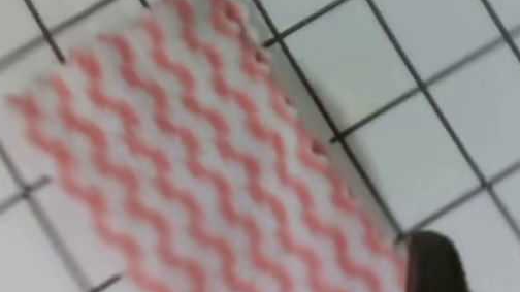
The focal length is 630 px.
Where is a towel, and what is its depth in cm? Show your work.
Position in the image: (202, 169)
Edge pixels: (124, 267), (313, 145)
Apparent size = √((313 - 124)² + (267 - 145)²) = 225 px
True size ≈ 8.7 cm
Distance from the camera = focal length × true size / apparent size = 630 × 8.7 / 225 = 24.4 cm
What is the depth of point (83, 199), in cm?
24.4
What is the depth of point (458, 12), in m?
0.253
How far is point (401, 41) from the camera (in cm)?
25.3
